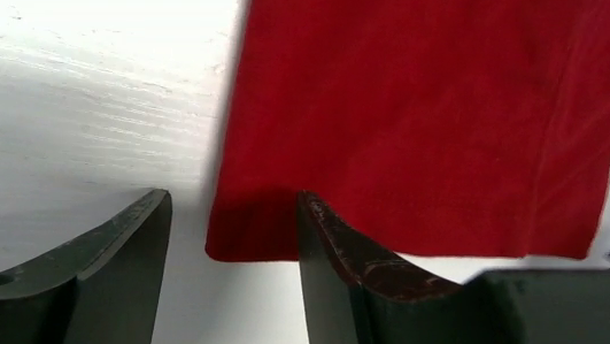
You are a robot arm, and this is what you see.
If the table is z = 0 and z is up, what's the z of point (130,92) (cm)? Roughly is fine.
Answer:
approximately 0 centimetres
